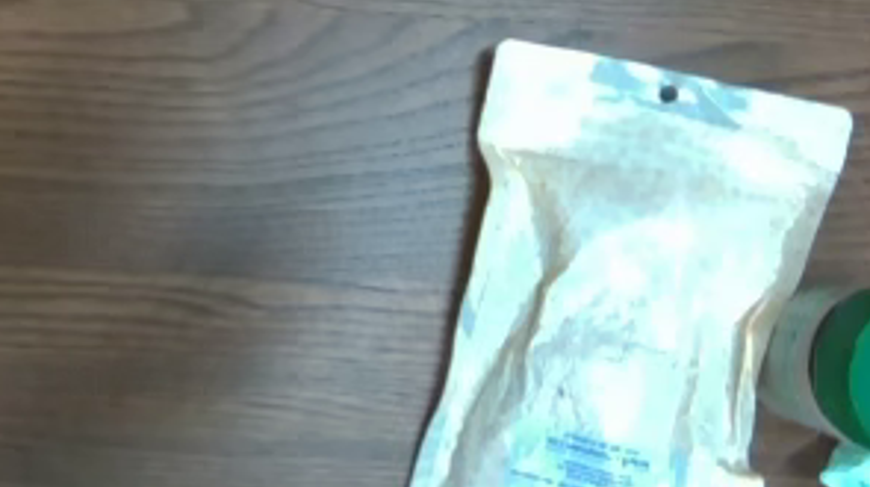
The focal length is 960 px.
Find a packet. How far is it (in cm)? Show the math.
Pixel: (662, 169)
Edges: (467, 294), (763, 352)
Size in the image = sqrt((763 - 467)^2 + (352 - 294)^2) = 302 px
Actual size: about 13.2 cm
Distance from the camera = focal length * actual size / size in the image = 960 * 13.2 / 302 = 42.0 cm
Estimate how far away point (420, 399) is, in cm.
43.2
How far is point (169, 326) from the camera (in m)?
0.426
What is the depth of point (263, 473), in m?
0.426
